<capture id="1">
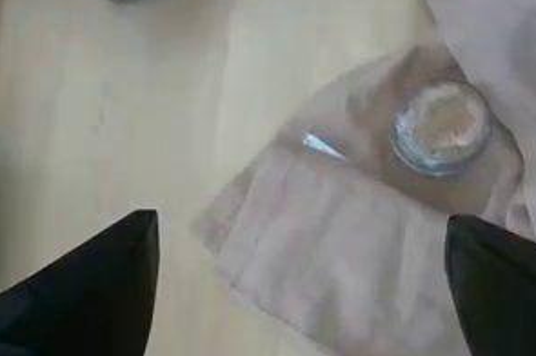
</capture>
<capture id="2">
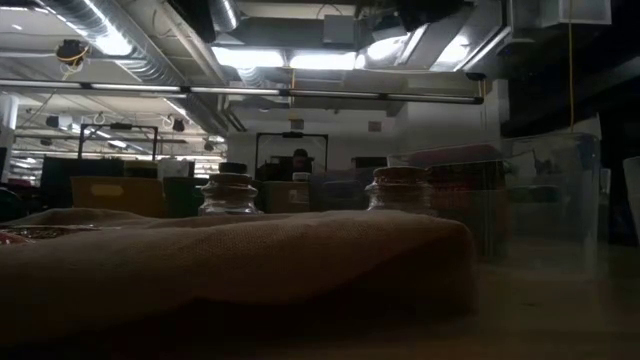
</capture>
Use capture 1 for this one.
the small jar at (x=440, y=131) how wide approximately 4.0 cm
